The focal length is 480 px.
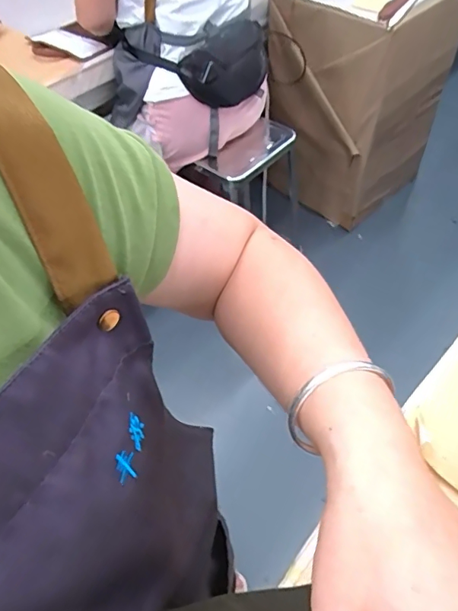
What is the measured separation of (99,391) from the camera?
237mm

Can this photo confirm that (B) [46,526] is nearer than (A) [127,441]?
Yes

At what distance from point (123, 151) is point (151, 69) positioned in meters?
0.983

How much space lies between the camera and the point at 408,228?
1.889m

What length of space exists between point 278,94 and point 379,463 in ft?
5.331

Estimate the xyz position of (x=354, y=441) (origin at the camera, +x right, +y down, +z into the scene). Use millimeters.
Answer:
(54, 58, 207)

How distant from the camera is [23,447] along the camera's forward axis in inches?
7.62

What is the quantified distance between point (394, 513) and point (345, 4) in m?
1.550

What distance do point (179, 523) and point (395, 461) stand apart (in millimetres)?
166

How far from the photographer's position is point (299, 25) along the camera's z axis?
1.388 meters

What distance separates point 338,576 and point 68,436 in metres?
0.125

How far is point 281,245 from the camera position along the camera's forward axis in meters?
0.327

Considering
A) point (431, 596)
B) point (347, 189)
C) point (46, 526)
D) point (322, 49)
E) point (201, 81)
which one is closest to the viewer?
point (431, 596)

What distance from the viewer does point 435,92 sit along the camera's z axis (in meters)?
1.585

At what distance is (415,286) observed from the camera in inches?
70.81

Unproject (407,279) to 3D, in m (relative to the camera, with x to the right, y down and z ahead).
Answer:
(0.672, -0.099, 1.819)

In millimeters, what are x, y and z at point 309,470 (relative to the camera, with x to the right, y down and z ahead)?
(215, 441, 1293)

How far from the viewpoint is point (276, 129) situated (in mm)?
1367

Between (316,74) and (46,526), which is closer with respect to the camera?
(46,526)

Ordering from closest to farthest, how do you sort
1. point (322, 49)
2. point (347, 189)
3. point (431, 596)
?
point (431, 596) → point (322, 49) → point (347, 189)

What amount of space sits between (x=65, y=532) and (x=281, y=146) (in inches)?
50.44

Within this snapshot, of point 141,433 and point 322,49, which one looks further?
point 322,49

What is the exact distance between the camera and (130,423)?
260mm
